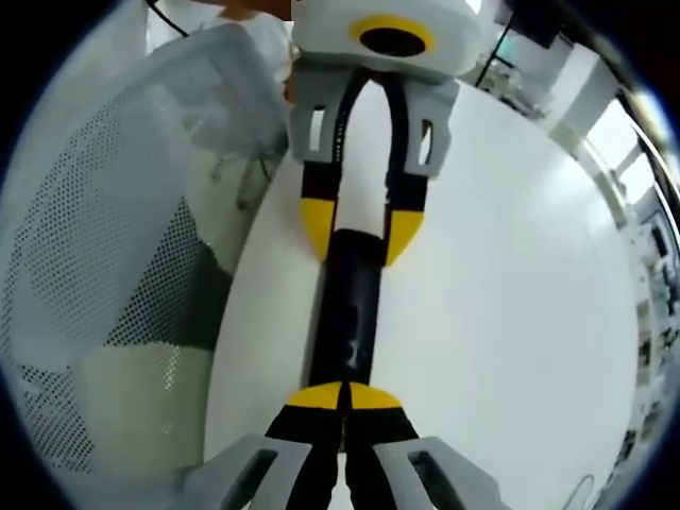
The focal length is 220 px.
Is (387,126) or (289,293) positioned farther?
(387,126)

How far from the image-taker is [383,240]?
15.4 centimetres

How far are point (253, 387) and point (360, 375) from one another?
0.072 metres

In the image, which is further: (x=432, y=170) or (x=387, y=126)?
(x=387, y=126)

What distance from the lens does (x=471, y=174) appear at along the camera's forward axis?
0.226 meters

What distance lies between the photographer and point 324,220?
0.138 m

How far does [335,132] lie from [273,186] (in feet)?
0.310

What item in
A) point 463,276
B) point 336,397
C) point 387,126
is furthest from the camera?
point 387,126

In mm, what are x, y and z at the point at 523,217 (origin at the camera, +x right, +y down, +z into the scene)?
(237, -70, 217)

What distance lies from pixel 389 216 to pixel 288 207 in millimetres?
88

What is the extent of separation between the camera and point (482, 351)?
0.152 meters

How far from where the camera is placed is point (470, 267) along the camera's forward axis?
0.178 m

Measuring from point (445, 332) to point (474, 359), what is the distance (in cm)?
3.7

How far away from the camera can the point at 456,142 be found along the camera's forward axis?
0.820ft

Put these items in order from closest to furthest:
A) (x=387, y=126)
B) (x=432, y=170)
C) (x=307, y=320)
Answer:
(x=432, y=170)
(x=307, y=320)
(x=387, y=126)

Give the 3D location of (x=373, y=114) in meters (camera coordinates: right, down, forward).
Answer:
(0.043, -0.212, 0.248)

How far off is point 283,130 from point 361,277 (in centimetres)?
19.2

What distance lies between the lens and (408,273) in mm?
169

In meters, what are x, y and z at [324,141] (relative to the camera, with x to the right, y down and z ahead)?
(-0.010, -0.073, 0.112)

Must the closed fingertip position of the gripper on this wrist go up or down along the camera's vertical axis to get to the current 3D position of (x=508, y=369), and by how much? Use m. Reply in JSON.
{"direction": "down", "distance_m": 0.033}

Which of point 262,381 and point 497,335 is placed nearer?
point 262,381

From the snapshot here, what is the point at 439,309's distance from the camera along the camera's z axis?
16.1 cm

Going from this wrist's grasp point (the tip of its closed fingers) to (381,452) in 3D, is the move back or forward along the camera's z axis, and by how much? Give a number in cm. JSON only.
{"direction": "back", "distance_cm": 8.0}

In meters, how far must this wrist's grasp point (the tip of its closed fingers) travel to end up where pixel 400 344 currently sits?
0.037

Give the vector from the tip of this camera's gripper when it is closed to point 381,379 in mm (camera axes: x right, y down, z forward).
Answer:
(16, 18, 11)

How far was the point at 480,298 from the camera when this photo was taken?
0.168m
